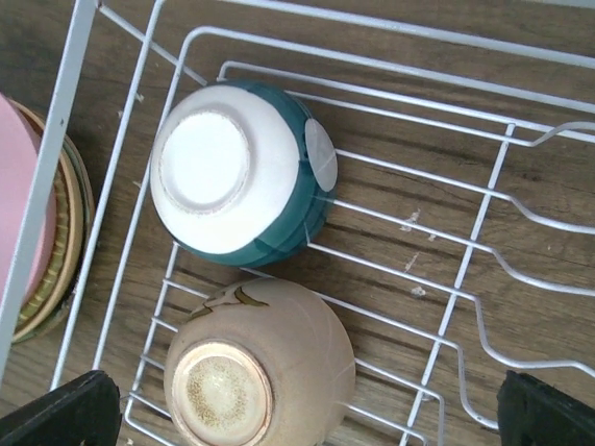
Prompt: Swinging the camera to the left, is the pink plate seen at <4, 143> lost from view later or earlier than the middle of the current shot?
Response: Later

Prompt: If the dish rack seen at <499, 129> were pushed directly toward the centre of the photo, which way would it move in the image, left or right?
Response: Left

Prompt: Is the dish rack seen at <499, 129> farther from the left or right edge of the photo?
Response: Left

